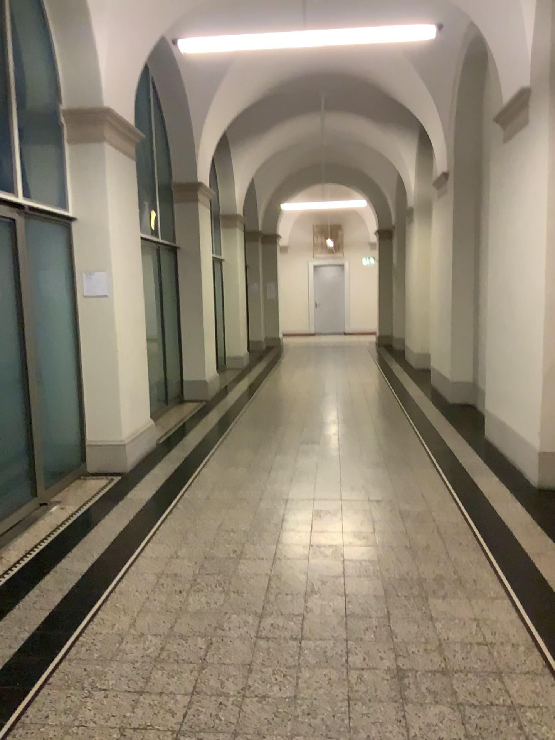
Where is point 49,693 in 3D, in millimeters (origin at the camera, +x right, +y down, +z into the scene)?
(-878, 1282, 2379)

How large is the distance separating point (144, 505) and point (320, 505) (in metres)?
1.27

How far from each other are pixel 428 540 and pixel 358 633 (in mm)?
1103

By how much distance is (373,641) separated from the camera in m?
2.67

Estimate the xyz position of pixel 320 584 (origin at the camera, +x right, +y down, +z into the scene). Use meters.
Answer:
(0.23, 1.15, 3.20)

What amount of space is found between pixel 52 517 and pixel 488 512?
9.66ft

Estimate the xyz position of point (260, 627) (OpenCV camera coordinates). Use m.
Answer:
(-0.07, 1.21, 2.81)

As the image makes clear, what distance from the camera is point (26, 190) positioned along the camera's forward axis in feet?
14.6

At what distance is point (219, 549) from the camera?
3660mm

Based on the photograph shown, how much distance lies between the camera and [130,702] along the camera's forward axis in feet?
7.67

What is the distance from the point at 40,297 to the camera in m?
4.81

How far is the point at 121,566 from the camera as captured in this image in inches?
136

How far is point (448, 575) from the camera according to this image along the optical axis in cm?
325

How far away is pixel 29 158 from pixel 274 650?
3.75 metres

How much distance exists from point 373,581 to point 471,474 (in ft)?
6.44

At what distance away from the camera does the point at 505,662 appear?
8.25ft

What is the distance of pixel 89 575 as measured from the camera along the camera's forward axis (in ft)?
11.0
